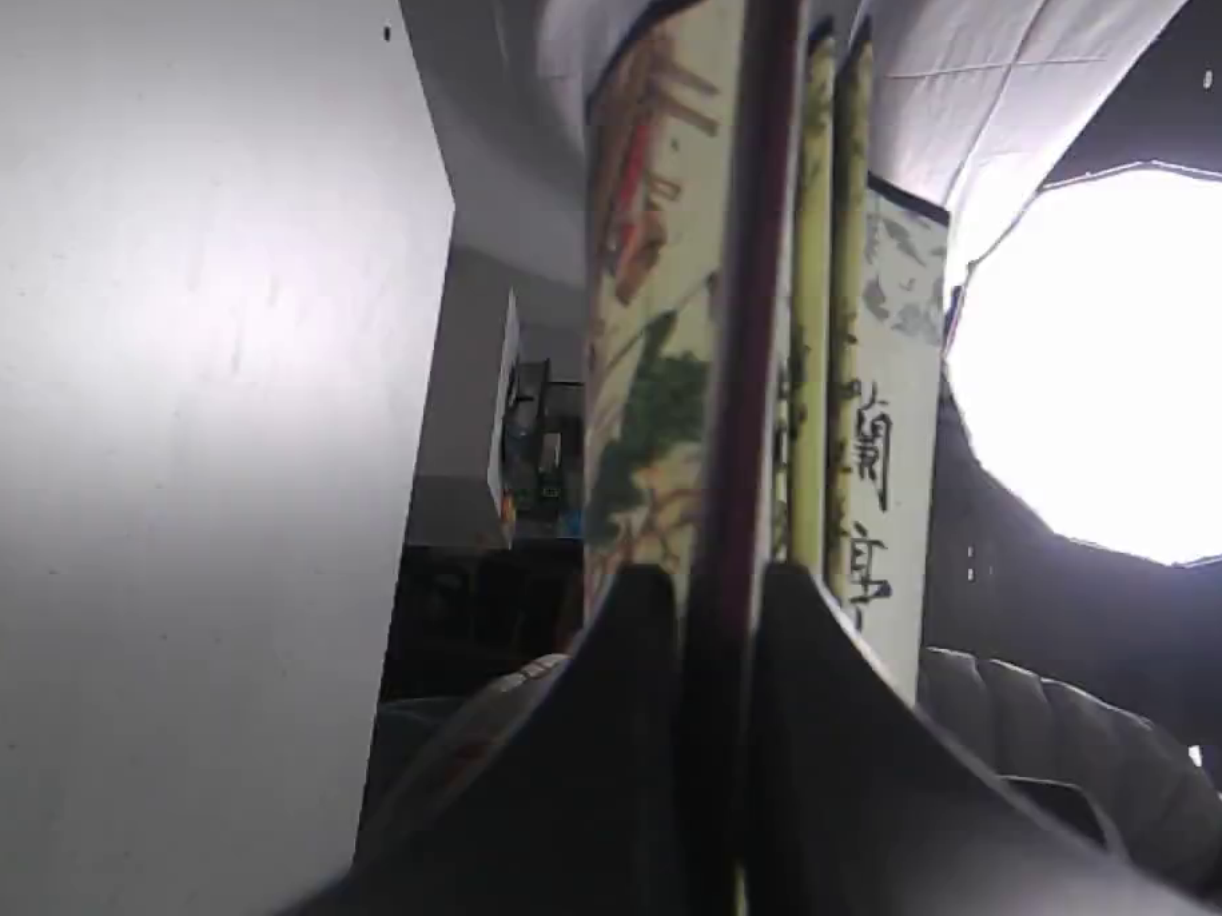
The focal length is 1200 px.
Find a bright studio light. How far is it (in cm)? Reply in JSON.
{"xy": [1162, 362], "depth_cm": 288.6}
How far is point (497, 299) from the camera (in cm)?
228.6
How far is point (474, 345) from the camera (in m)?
2.270
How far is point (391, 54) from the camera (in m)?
0.512
